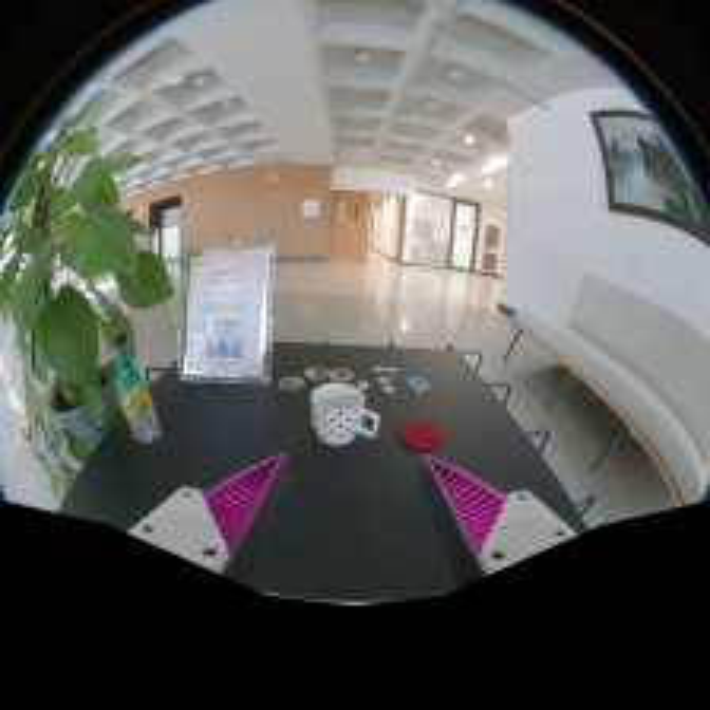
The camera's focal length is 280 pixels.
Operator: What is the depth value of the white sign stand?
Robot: 0.61 m
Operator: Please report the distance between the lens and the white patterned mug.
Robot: 0.43 m
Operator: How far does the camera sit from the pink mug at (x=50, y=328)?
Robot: no pink mug visible
